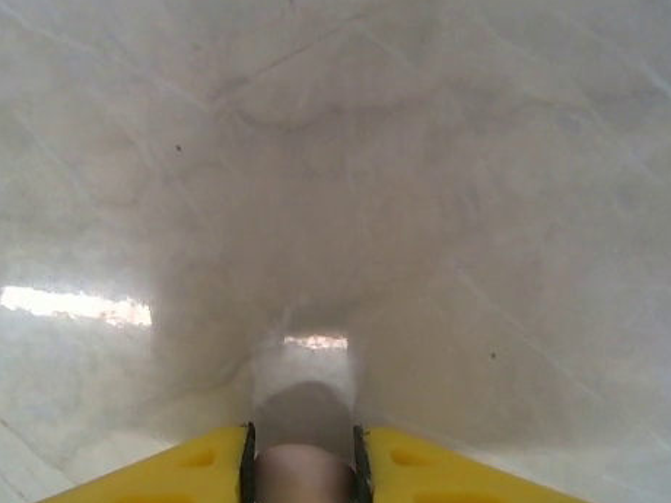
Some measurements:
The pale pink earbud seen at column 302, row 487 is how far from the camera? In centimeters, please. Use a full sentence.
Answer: The range from the camera to the pale pink earbud seen at column 302, row 487 is 8.7 centimeters.
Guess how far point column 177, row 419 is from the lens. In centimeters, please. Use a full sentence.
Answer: Point column 177, row 419 lies at roughly 9.3 centimeters from the camera.
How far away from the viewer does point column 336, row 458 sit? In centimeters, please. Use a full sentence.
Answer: The range from the camera to point column 336, row 458 is 9.2 centimeters.
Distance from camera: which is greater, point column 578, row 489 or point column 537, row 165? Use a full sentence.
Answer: Between point column 578, row 489 and point column 537, row 165, the object deeper in the scene is point column 578, row 489.
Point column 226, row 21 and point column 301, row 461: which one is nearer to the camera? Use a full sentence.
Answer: In the comparison between point column 226, row 21 and point column 301, row 461, the closer to the camera is point column 226, row 21.
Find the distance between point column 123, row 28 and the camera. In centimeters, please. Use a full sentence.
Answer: Point column 123, row 28 appears at a camera distance of 6.7 centimeters.
